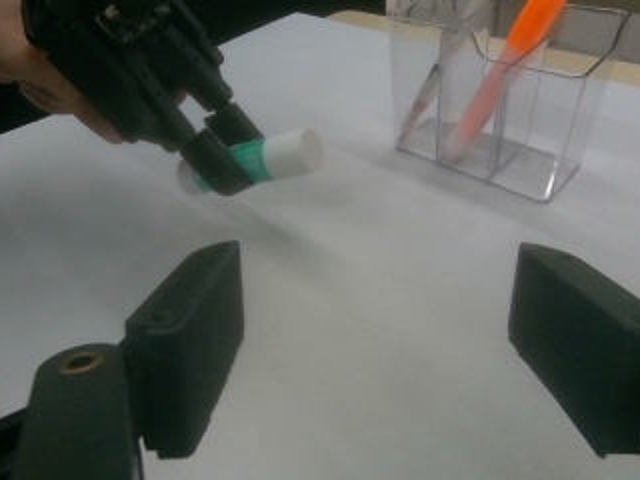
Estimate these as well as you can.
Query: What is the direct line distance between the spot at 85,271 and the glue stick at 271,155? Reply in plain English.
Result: It comes to 153 millimeters.
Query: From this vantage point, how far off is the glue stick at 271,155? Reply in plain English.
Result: Roughly 242 millimeters.
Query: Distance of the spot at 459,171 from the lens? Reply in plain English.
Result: About 312 millimeters.
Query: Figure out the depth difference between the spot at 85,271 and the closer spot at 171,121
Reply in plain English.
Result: About 68 millimeters further away.
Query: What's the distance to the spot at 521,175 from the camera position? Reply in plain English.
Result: The depth is 276 millimeters.
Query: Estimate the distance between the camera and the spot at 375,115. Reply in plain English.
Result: Its depth is about 390 millimeters.
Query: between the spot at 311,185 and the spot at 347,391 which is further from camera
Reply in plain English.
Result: The spot at 311,185 is more distant.
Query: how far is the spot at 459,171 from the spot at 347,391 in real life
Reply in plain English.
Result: Close to 184 millimeters.
